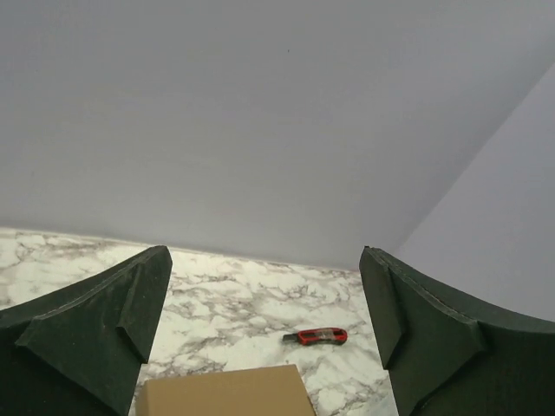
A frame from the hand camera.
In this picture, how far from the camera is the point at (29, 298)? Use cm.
55.2 cm
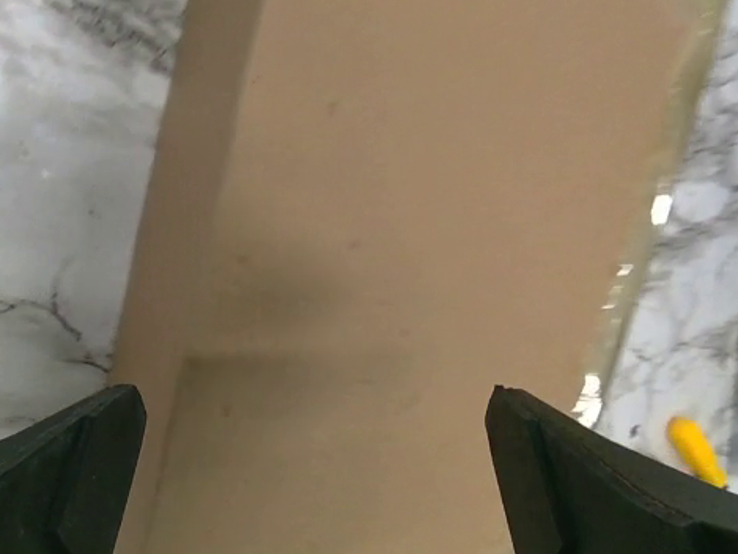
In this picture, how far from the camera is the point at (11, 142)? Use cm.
17.8 cm
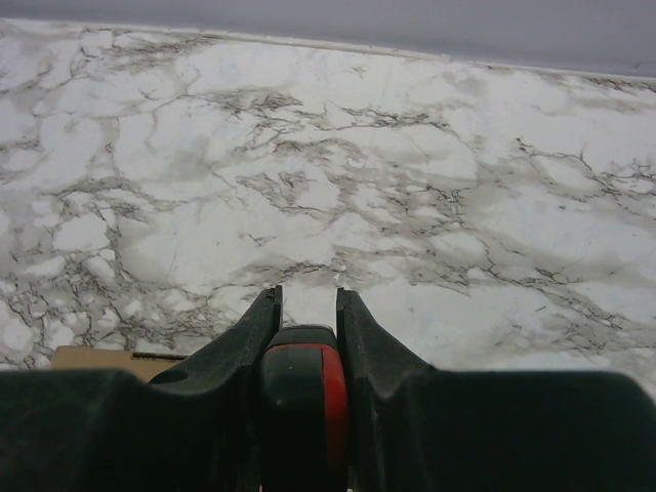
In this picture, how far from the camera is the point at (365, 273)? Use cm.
33.2 cm
